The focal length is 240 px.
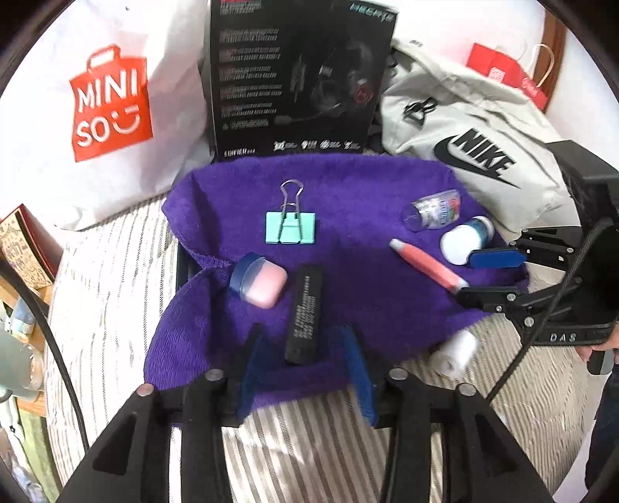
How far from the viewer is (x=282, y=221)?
0.20 m

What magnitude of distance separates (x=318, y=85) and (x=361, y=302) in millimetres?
246

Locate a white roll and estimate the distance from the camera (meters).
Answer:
(455,353), 0.141 meters

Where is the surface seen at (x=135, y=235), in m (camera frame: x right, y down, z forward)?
(-0.181, -0.035, 0.204)

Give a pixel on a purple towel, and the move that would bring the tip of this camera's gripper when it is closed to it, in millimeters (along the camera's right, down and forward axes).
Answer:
(348, 186), offset (49, -129, 128)

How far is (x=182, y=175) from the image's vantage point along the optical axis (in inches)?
9.11

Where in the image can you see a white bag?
[110, 103]

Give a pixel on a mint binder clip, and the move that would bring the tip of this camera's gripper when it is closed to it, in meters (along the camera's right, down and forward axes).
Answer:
[291, 228], offset (-0.012, -0.069, 0.072)

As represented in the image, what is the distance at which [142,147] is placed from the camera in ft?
0.53

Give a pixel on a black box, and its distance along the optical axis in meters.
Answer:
(298, 77), 0.205 meters

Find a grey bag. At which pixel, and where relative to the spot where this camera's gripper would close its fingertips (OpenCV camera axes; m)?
(480, 155), offset (0.240, -0.190, 0.103)

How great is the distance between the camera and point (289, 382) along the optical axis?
0.387ft

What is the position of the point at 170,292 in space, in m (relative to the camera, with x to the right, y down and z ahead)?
(-0.114, 0.020, 0.177)

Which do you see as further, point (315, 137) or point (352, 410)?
point (315, 137)

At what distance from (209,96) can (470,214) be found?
341 millimetres

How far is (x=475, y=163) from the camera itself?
0.800 ft

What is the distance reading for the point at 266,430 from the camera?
0.13m

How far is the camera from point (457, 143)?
0.24m

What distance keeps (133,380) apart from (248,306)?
0.372 ft

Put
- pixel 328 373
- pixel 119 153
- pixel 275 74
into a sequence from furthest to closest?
pixel 275 74 → pixel 119 153 → pixel 328 373

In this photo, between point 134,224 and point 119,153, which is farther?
point 134,224

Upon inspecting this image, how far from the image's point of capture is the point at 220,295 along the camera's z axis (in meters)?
0.17

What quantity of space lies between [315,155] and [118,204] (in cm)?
22.8
